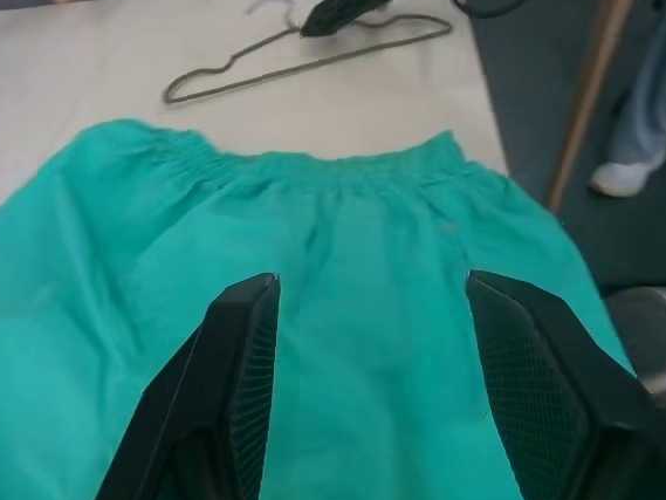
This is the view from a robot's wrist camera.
<question>Tell me how far it is between the spot at pixel (210, 0) and the spot at pixel (364, 357). Report lengths in centimeters. No need to be exact. Digits only.</question>
<answer>45</answer>
<question>Out of the spot at pixel (364, 357) and the spot at pixel (537, 463), which one is the farther away?</question>
<answer>spot at pixel (364, 357)</answer>
<question>Tell me the distance from the viewpoint to the spot at pixel (170, 262). Report lengths in centimeters. No need to be exact. Digits only.</question>
<answer>26</answer>
<question>Tell me whether the spot at pixel (210, 0) is closer to the camera than the spot at pixel (437, 437).</question>
<answer>No</answer>
<question>Could you tell me how far apart the spot at pixel (437, 437) and the spot at pixel (170, 262) really are? Report lengths in centimeters. No need to be exact. Digits only.</question>
<answer>17</answer>
<question>Now determine: the spot at pixel (249, 14) or the spot at pixel (554, 430), which is farther from the camera?</question>
<answer>spot at pixel (249, 14)</answer>
